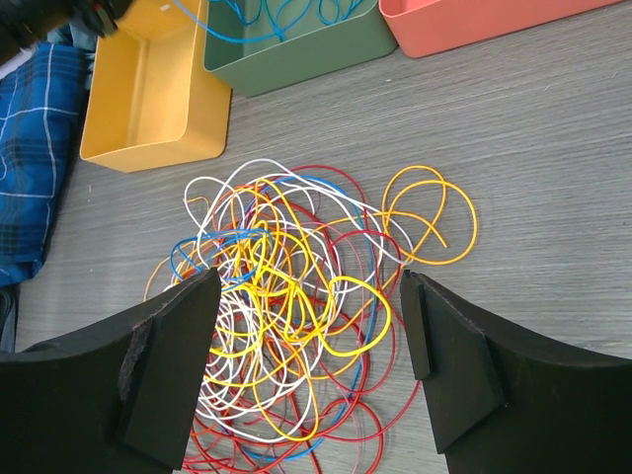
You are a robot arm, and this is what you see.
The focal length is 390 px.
Between the orange tray at [427, 27] and the yellow bin at [156, 108], the one closer to the gripper's fingertips is the orange tray.
The sideways direction that takes the gripper toward the green tray at [258, 68] is left.
